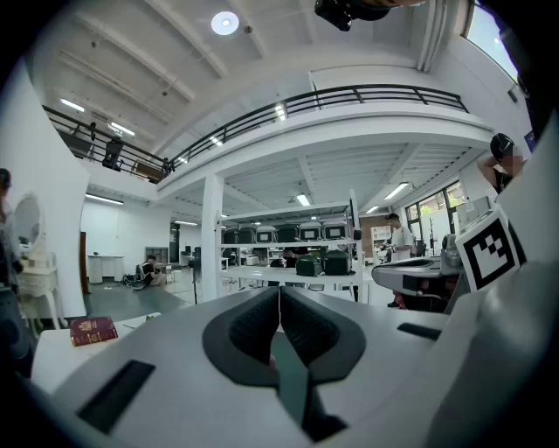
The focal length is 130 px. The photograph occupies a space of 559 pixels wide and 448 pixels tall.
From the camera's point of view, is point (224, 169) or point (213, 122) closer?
point (224, 169)

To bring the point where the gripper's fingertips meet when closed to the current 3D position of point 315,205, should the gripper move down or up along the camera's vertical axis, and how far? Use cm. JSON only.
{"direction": "up", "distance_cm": 22.5}

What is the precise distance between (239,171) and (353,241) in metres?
2.016

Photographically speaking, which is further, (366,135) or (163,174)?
(163,174)

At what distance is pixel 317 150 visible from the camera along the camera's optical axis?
169.9 cm

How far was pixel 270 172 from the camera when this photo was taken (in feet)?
9.030

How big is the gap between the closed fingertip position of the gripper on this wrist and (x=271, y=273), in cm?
188.4

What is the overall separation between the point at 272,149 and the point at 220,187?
3.818ft

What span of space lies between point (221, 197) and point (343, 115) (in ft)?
7.432

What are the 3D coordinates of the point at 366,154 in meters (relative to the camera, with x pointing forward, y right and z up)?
(2.032, 1.633, 1.193)

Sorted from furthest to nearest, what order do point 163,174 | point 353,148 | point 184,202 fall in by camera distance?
1. point 184,202
2. point 163,174
3. point 353,148

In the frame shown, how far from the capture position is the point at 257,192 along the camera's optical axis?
12.274 feet

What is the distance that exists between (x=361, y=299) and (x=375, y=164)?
253.9cm

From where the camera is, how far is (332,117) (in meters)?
1.407

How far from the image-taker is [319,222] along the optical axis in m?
1.601

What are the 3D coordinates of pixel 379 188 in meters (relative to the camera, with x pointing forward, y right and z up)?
(3.296, 3.000, 0.905)

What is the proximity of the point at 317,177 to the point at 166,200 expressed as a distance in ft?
13.884

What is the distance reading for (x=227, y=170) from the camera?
2.090 m

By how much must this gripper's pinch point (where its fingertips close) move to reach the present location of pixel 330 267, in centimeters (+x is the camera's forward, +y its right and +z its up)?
(133.4, 61.3, -50.9)

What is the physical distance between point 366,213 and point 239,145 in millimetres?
5285

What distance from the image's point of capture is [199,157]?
226.8cm

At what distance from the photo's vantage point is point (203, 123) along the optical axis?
412.2 cm

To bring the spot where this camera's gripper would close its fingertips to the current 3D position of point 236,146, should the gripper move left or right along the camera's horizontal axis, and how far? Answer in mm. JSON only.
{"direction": "left", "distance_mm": 668}

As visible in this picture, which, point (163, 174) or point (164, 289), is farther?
point (163, 174)

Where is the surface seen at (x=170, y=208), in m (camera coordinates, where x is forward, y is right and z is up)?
(4.316, -4.120, 0.409)

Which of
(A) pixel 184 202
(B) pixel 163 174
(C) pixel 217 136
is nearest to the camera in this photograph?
(C) pixel 217 136

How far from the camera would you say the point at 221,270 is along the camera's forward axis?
1.981m
